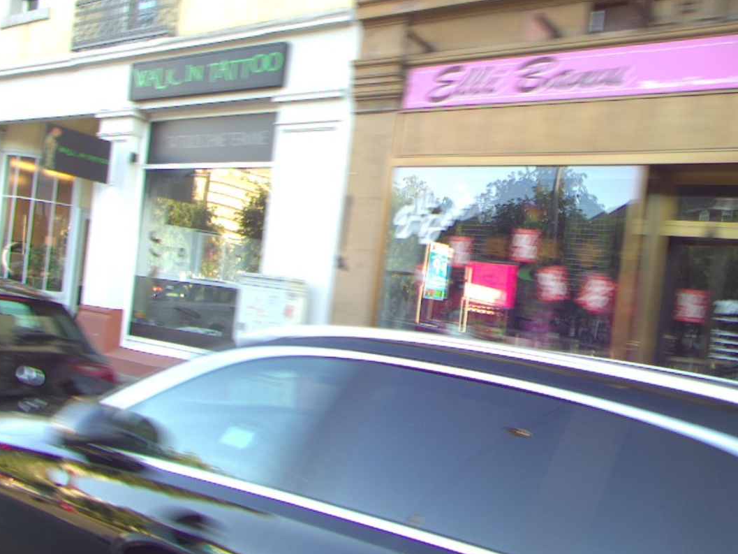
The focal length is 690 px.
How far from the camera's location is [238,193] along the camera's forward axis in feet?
45.9

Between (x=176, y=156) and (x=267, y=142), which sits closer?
(x=267, y=142)

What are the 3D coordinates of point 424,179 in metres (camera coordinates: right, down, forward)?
(0.64, -1.06, 7.86)

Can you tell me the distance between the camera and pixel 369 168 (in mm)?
7557

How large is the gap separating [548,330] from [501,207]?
437 centimetres

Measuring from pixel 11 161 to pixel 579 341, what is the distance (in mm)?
11632

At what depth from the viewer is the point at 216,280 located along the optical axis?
11.2 metres

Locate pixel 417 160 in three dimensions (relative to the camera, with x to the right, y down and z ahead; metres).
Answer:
(0.50, -1.15, 7.15)

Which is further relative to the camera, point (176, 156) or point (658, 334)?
point (176, 156)

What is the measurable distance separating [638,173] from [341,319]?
342 cm

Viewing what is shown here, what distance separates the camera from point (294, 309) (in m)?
7.71

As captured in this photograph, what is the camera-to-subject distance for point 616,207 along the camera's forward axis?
12.5 m

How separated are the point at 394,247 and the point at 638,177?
2.74 meters

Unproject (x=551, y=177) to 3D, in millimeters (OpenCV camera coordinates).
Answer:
(1852, -969, 6878)

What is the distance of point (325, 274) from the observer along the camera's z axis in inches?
309

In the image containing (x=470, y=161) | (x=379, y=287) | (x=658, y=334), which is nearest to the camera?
(x=658, y=334)

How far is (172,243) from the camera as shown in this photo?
10.9 meters

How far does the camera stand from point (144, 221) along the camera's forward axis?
10.6m

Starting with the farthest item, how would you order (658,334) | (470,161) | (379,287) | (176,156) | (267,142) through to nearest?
(176,156) > (267,142) > (379,287) > (470,161) > (658,334)

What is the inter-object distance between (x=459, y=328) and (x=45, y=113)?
27.2 feet

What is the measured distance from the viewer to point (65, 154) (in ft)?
32.8

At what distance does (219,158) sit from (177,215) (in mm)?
3740
